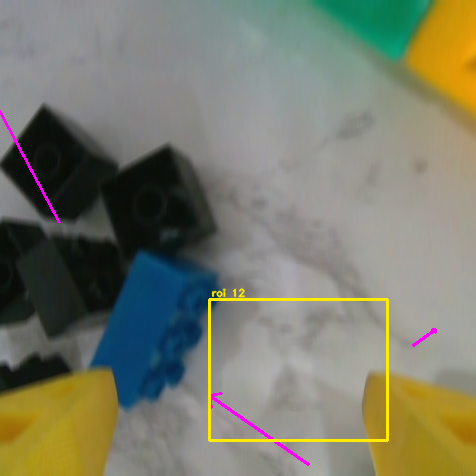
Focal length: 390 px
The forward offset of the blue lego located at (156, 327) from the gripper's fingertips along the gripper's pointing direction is 30 millimetres.
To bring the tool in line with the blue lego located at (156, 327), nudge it left.
